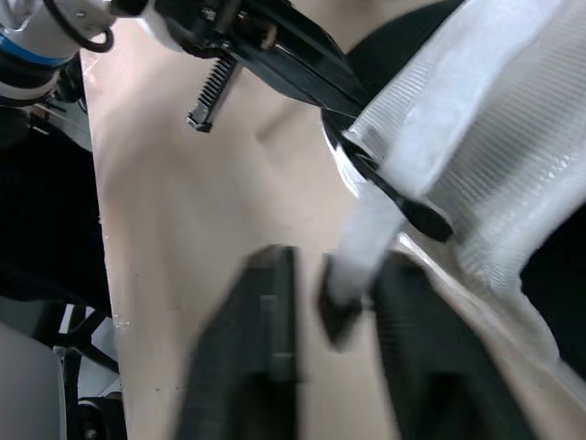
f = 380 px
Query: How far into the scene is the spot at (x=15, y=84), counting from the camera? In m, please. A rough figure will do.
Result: 0.23 m
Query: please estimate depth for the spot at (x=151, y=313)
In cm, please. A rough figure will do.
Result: 21 cm
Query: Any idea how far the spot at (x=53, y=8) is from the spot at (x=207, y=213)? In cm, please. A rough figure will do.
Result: 13 cm
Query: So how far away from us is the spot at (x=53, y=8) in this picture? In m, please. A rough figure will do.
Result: 0.19 m
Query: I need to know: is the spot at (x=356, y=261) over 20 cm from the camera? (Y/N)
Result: N
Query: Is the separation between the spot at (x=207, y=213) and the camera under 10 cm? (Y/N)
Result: N
